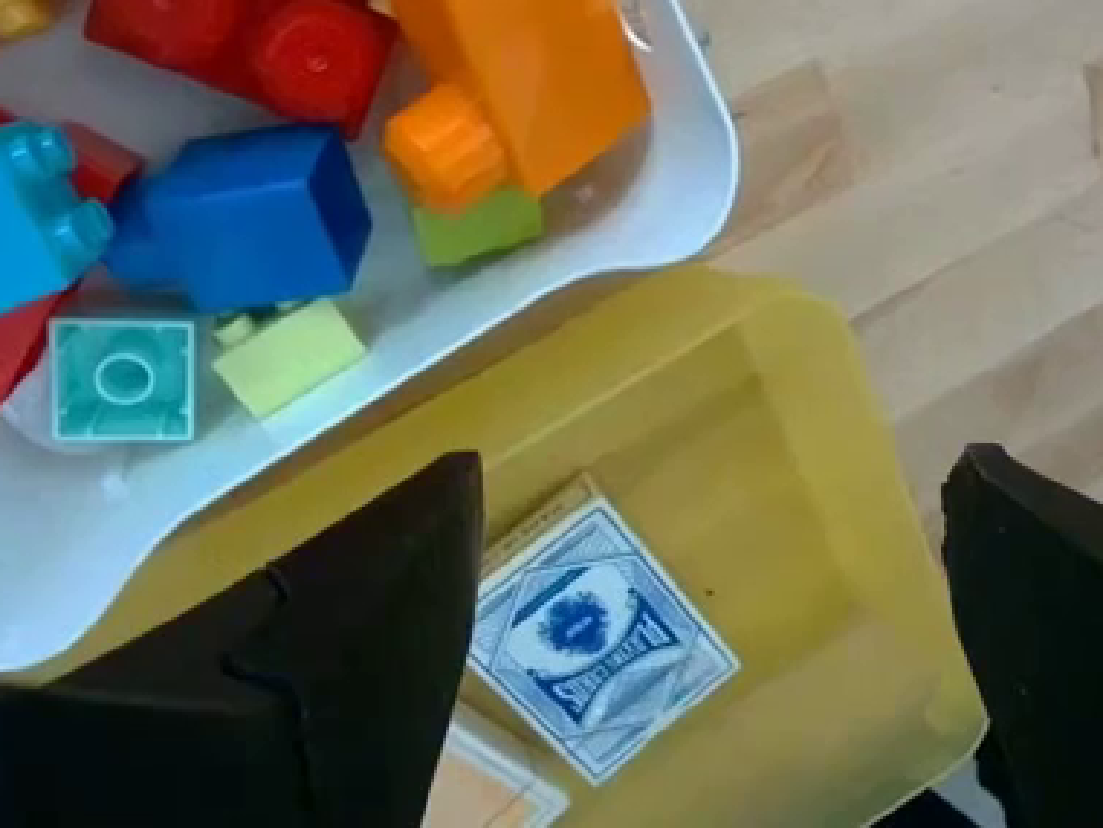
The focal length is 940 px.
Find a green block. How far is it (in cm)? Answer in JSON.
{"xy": [505, 221], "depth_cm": 23.4}
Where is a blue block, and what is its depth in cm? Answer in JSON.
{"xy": [10, 230], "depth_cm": 17.5}
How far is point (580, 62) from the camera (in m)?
0.209
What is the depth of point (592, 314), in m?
0.284
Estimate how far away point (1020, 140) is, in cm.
32.1
